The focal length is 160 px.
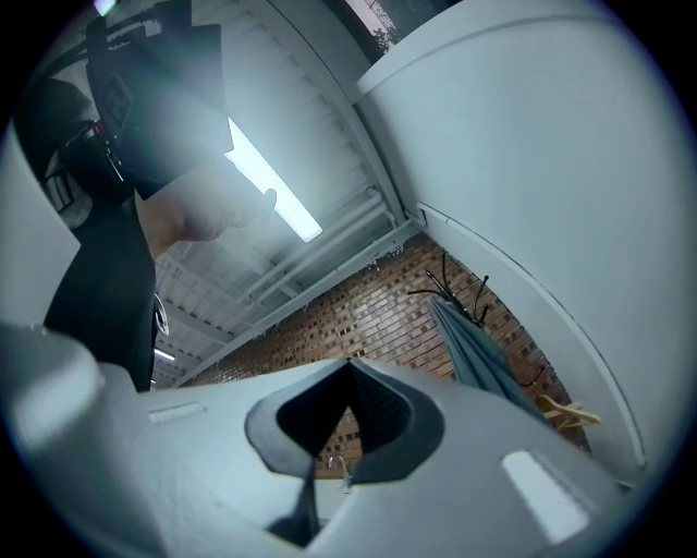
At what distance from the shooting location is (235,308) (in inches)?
87.00

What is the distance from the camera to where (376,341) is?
1202mm

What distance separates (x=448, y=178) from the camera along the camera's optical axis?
2.467 feet

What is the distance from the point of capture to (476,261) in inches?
37.96

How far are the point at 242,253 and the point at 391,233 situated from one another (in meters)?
1.565

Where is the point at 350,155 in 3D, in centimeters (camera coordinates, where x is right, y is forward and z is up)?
(0.0, 138.2, 119.0)

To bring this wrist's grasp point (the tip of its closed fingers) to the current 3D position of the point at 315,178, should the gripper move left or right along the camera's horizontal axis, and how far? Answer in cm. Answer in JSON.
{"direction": "left", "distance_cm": 33.3}

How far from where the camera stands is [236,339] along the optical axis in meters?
2.218

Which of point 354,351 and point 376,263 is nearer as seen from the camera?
point 354,351

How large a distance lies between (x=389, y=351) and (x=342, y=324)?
51.0 centimetres

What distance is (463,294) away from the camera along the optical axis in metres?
1.049

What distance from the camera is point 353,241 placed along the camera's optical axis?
79.62 inches

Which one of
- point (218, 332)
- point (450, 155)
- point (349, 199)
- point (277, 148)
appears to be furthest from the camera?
point (218, 332)

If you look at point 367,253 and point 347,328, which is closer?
point 347,328

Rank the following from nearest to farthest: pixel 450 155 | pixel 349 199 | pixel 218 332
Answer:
pixel 450 155, pixel 349 199, pixel 218 332

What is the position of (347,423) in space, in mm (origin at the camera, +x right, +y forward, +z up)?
(-15, 932, -1018)

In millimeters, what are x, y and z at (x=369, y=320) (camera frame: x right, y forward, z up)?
(164, 1340, -359)

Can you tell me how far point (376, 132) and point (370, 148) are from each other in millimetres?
153

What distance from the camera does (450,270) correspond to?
3.955 ft

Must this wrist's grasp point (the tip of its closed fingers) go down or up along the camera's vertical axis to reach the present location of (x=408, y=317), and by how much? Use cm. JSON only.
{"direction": "down", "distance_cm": 24.5}

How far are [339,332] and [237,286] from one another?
159.2 centimetres

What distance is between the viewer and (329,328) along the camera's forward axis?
1509 millimetres

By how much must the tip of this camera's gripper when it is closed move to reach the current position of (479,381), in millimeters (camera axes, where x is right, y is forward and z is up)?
(394, 261, -258)

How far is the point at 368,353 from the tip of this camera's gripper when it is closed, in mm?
1201

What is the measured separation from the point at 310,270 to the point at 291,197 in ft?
3.747

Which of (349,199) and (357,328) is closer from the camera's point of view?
(357,328)

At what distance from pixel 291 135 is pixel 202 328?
3051 mm
